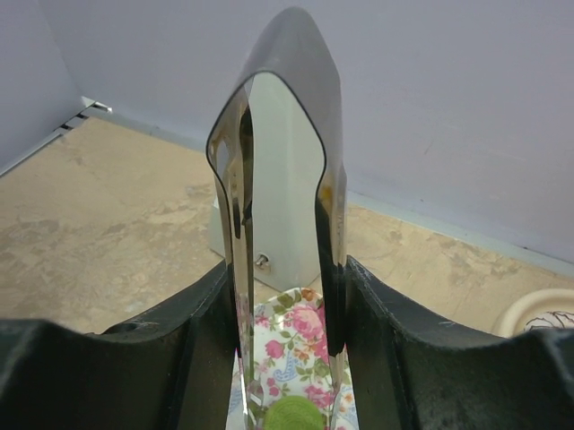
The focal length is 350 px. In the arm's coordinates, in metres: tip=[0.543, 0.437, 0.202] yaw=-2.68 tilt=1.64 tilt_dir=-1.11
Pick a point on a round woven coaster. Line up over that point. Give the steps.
Round woven coaster: pixel (291, 412)
Going straight down, the gripper lands at: (286, 394)
Error right in the image ≈ 0.004 m
Error up in the image ≈ -0.014 m
Image right, in the arm's axes = (cos(yaw), sin(yaw)) = (cos(-2.68), sin(-2.68)) = (-0.895, -0.445)
Image up, in the arm's axes = (-sin(yaw), cos(yaw)) = (0.445, -0.895)
Move = error right · image right + error up · image up = 0.004 · (-0.895, -0.445) + (-0.014) · (0.445, -0.895) = (-0.010, 0.011) m
New position = tip + move = (0.543, 0.437) + (-0.010, 0.011) = (0.533, 0.448) m
Distance to move = √((-0.010)² + 0.011²) = 0.015 m
Lined up already (within 0.02 m)? 0.015 < 0.02, so yes
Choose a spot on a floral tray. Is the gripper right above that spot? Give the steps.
Floral tray: pixel (291, 358)
Going straight down, the gripper lands at: (286, 394)
Error right in the image ≈ 0.004 m
Error up in the image ≈ 0.027 m
Image right, in the arm's axes = (cos(yaw), sin(yaw)) = (cos(-2.68), sin(-2.68)) = (-0.895, -0.445)
Image up, in the arm's axes = (-sin(yaw), cos(yaw)) = (0.445, -0.895)
Move = error right · image right + error up · image up = 0.004 · (-0.895, -0.445) + 0.027 · (0.445, -0.895) = (0.008, -0.026) m
New position = tip + move = (0.543, 0.437) + (0.008, -0.026) = (0.551, 0.411) m
Distance to move = √(0.008² + (-0.026)²) = 0.027 m
Lined up (within 0.02 m)? 0.027 ≥ 0.02, so no
